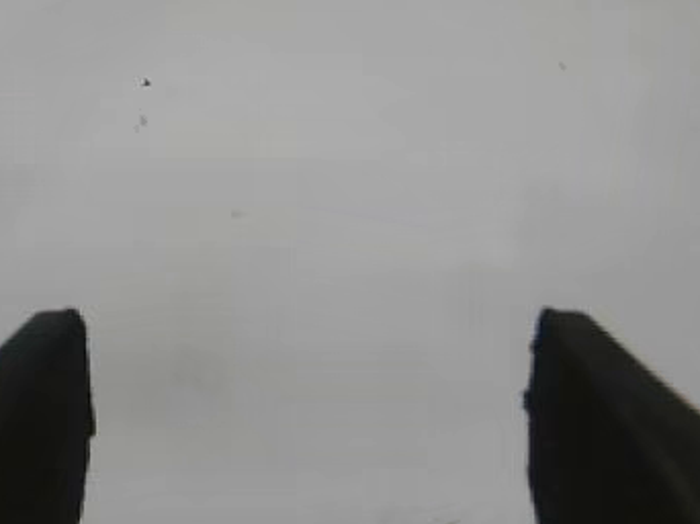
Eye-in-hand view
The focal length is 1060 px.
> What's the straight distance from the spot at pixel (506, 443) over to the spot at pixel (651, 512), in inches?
About 10.0 inches
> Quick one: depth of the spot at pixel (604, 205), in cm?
About 39.2 centimetres
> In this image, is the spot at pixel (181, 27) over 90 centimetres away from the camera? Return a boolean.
False
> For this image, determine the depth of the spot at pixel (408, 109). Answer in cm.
About 41.0 centimetres
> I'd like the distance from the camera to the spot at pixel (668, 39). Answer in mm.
About 432 millimetres
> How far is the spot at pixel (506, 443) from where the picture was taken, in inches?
About 13.7 inches
